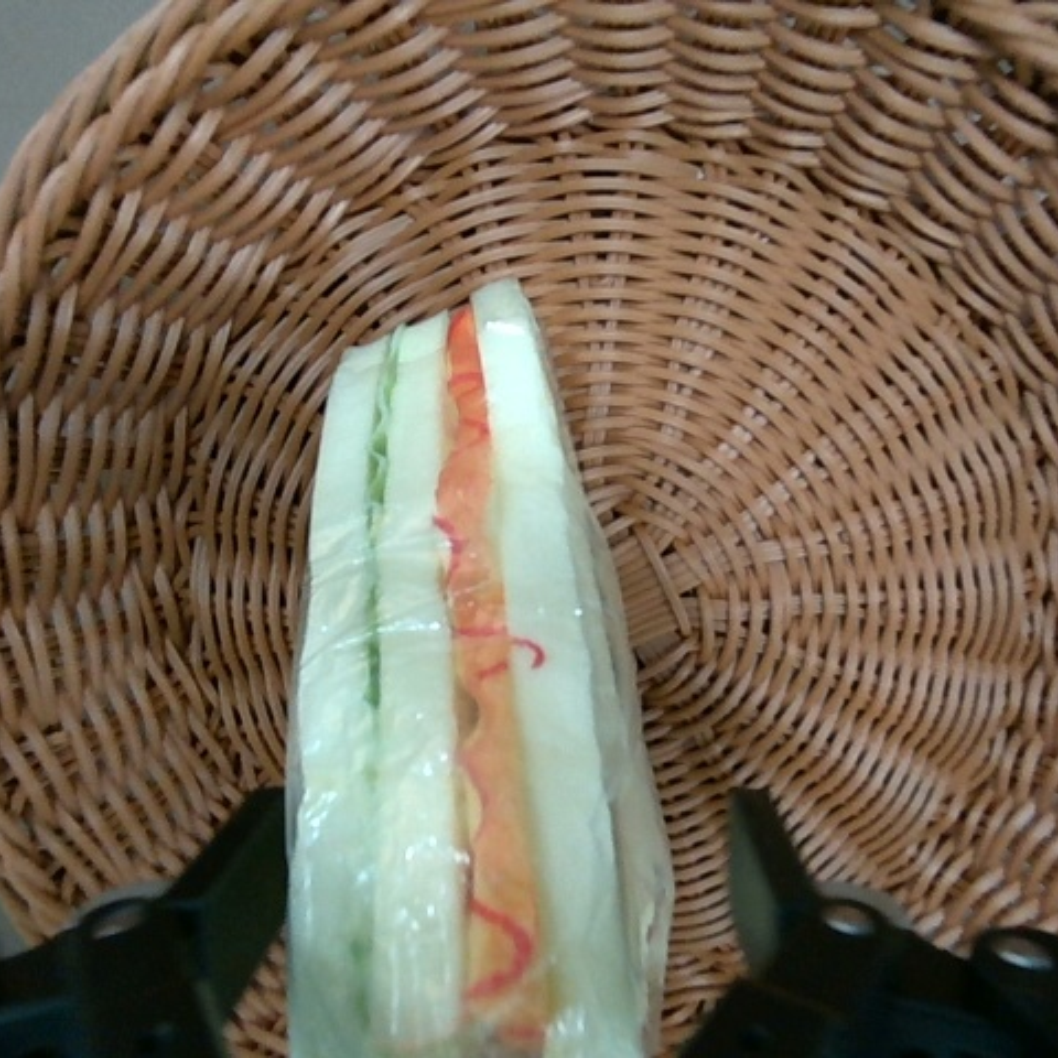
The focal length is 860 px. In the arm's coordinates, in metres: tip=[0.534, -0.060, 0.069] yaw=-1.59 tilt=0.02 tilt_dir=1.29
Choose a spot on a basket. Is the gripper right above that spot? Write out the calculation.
Basket: pixel (900, 281)
Spot straight below the gripper: (518, 814)
Gap right in the image ≈ 0.087 m
Gap up in the image ≈ 0.106 m
Image right, in the arm's axes = (cos(yaw), sin(yaw)) = (cos(-1.59), sin(-1.59)) = (-0.019, -1.000)
Image up, in the arm's axes = (-sin(yaw), cos(yaw)) = (1.000, -0.019)
Move = gap right × image right + gap up × image up = 0.087 × (-0.019, -1.000) + 0.106 × (1.000, -0.019) = (0.104, -0.089) m
Goal = tip + move = (0.534, -0.060) + (0.104, -0.089) = (0.638, -0.149) m
Distance to move = √(0.104² + (-0.089)²) = 0.137 m
Lined up (within 0.02 m)? 0.137 ≥ 0.02, so no
